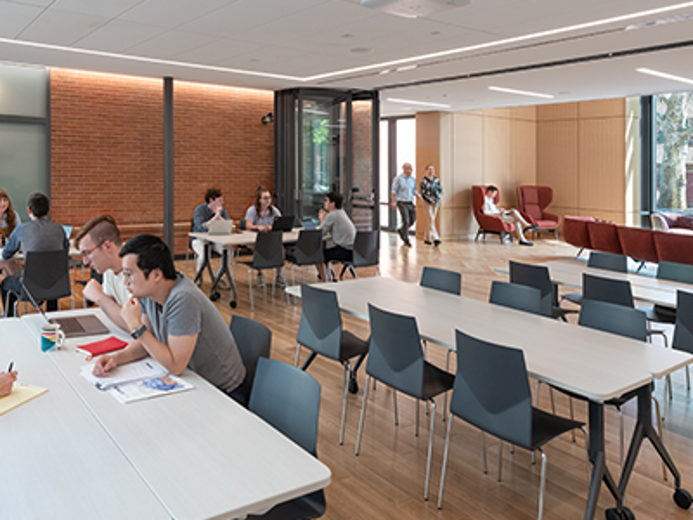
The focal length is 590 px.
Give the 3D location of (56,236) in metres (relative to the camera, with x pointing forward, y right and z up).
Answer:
(5.33, -2.78, 0.22)

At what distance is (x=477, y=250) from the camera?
13.0 metres

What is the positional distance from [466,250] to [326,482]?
11.5 m

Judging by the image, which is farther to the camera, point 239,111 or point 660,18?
point 239,111

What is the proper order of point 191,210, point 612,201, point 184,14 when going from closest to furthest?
point 184,14
point 191,210
point 612,201

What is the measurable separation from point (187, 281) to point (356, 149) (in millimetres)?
9135

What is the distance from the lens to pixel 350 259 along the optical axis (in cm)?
768

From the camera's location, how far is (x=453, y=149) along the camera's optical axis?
48.2 feet

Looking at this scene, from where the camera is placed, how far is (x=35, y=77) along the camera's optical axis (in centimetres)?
823

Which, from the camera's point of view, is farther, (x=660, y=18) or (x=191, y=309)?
(x=660, y=18)

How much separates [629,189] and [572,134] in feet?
6.44

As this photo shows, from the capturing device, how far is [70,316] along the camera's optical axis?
3.37 meters

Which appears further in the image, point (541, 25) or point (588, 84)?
point (588, 84)

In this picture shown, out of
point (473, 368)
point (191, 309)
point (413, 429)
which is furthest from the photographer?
point (413, 429)

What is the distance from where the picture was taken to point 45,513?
4.84ft

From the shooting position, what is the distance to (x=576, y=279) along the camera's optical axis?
539 cm

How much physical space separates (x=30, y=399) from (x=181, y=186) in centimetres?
837

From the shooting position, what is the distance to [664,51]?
744cm

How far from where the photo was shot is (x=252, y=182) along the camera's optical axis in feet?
36.3

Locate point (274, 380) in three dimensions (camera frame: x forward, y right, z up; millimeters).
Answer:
(2385, -297, -468)

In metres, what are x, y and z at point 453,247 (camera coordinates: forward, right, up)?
(13.49, 2.22, 0.34)

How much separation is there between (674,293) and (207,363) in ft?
12.3

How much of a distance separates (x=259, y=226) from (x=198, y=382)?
5914 millimetres
